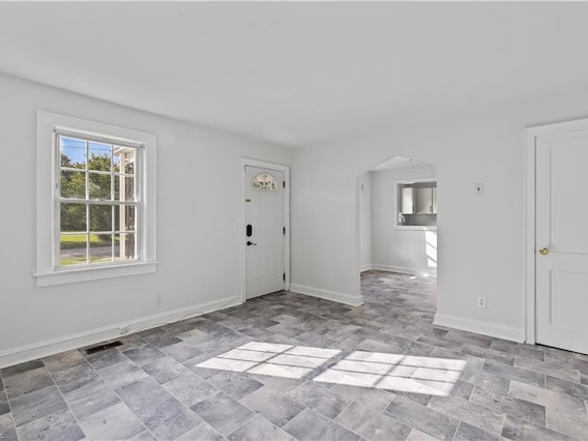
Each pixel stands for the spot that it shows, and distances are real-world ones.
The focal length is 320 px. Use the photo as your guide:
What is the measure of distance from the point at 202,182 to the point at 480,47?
3402 millimetres

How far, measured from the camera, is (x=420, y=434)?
1933 mm

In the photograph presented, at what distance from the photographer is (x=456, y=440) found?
1.87 m

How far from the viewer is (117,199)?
364 centimetres

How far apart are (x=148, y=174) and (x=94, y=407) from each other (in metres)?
2.44

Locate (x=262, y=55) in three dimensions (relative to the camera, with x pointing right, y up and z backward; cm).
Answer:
(-24, 127, -247)

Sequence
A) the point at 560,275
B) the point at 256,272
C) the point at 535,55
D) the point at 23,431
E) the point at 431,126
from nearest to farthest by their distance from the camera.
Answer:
the point at 23,431 < the point at 535,55 < the point at 560,275 < the point at 431,126 < the point at 256,272

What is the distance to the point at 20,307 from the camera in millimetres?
2953

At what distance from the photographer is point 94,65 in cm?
265

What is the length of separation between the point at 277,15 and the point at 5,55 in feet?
7.18

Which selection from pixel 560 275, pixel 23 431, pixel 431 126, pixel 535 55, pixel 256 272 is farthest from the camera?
pixel 256 272

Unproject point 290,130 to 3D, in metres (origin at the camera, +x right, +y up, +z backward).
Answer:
(-0.05, 1.27, -4.56)

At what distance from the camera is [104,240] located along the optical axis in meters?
3.53

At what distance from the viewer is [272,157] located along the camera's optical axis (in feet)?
17.5

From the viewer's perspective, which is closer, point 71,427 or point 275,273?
point 71,427

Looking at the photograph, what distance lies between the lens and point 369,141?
4.62m

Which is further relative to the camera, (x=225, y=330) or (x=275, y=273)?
(x=275, y=273)

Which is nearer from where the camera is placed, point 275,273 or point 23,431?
point 23,431

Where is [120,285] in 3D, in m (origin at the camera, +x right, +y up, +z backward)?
(-1.94, -0.72, -3.62)

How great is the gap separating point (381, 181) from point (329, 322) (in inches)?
188

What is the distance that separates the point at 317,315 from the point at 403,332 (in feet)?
3.77

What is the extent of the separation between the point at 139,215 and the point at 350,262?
299cm

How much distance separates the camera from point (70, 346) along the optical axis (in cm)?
322
